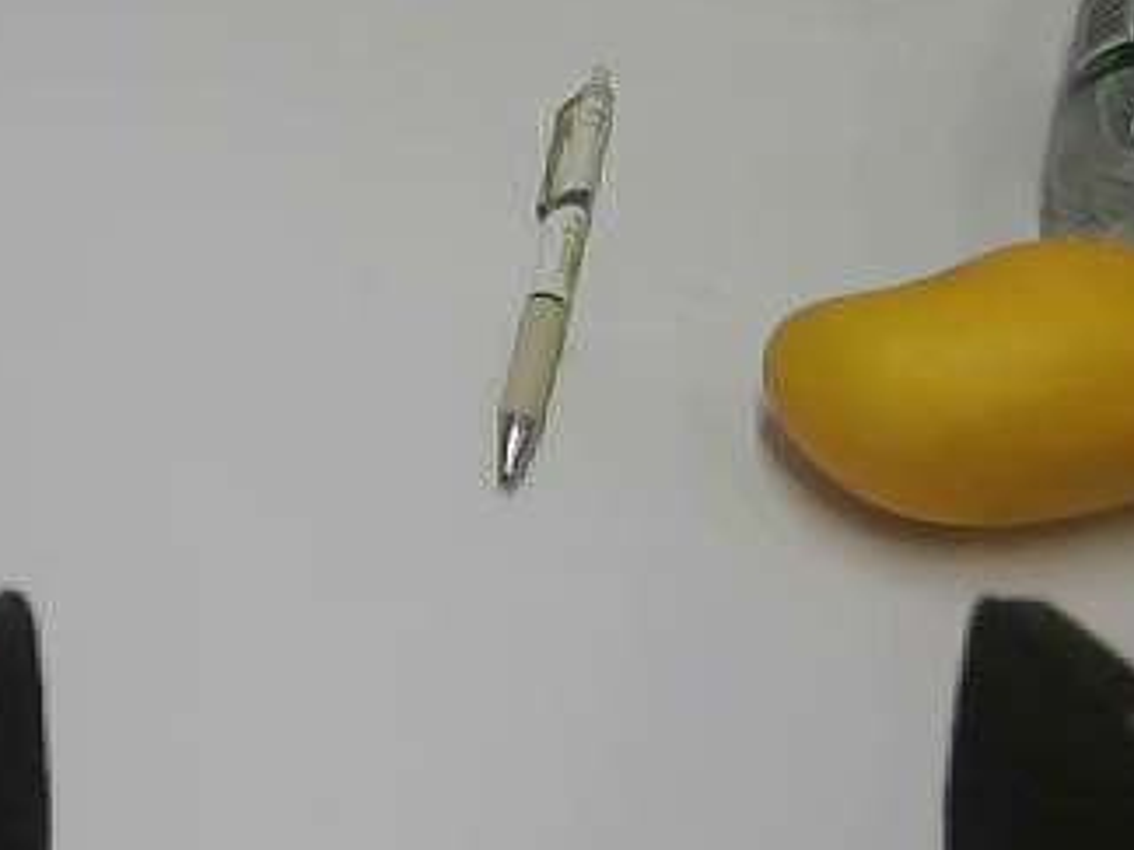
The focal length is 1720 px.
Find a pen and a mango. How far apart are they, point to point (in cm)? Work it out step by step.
Pen: pixel (586, 113), depth ~ 49.1 cm
Mango: pixel (1055, 376), depth ~ 38.3 cm
Gap across the image ~ 11.7 cm
Depth gap = 49.1 - 38.3 = 10.8 cm
Total distance = sqrt(gap across the image**2 + depth gap**2) = sqrt(11.7**2 + 10.8**2) = 15.9 cm
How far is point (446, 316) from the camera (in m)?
0.45
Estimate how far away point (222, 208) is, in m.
0.47
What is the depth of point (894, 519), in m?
0.41
